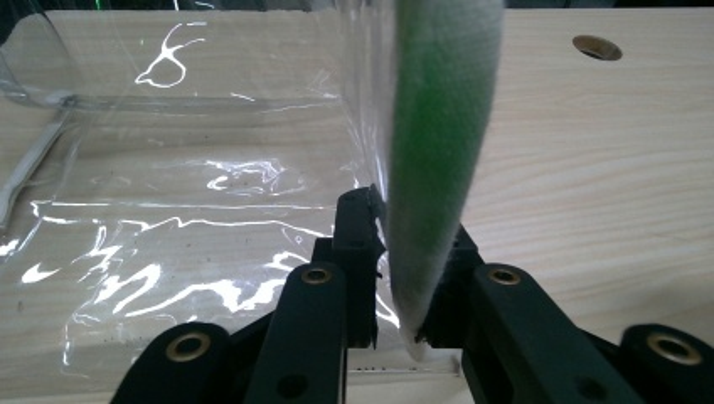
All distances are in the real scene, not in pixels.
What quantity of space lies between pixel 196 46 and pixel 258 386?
0.349 metres

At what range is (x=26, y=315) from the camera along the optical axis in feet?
0.574

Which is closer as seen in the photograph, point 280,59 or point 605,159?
point 605,159

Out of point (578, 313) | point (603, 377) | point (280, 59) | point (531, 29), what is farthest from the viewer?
point (531, 29)

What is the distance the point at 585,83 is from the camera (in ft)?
1.101

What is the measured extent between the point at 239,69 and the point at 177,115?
2.79 inches

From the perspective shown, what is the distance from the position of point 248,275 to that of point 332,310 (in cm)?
14.5

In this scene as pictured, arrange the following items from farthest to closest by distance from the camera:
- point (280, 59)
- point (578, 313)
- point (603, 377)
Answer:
point (280, 59) → point (578, 313) → point (603, 377)

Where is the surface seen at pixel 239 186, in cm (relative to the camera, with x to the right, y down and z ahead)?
(-7.5, -1.0, 23.3)

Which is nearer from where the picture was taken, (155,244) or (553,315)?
(553,315)

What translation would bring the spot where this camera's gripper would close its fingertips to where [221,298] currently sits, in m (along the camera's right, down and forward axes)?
(-0.079, 0.042, 0.074)

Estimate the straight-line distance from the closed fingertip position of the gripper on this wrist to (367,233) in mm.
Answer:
26

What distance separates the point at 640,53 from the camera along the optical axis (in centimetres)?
37.8

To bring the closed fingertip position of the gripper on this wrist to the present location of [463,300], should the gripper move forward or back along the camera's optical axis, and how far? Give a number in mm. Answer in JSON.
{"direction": "back", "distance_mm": 33}

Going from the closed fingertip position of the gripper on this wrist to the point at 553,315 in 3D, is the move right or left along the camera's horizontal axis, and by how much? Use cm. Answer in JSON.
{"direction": "right", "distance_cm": 2.4}

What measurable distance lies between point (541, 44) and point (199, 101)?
33.6 cm

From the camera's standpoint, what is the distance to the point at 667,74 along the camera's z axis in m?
0.356

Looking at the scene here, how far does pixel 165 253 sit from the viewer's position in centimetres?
20.0

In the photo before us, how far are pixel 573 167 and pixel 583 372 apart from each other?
0.256 meters

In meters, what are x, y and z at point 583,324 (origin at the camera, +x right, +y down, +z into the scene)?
(0.121, 0.065, 0.194)

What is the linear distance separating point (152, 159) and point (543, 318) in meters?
0.250

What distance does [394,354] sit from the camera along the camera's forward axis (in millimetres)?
177

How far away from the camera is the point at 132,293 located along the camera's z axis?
0.186 m

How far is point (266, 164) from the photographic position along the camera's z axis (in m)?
0.246

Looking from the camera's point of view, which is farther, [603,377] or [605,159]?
[605,159]

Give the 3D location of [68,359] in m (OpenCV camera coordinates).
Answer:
(-0.132, 0.072, 0.165)

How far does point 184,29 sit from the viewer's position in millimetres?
343
